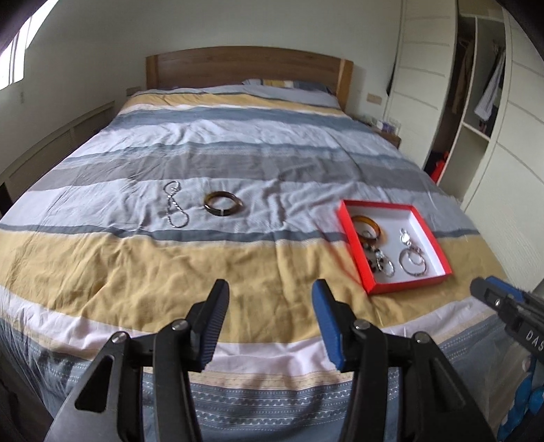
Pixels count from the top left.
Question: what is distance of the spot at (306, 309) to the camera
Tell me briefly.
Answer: Maybe 28.0 centimetres.

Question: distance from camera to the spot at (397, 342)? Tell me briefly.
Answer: It's roughly 6.5 centimetres from the lens.

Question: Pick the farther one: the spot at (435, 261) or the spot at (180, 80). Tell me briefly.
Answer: The spot at (180, 80).

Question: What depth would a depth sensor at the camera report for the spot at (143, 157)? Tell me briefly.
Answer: Depth: 58.9 centimetres.

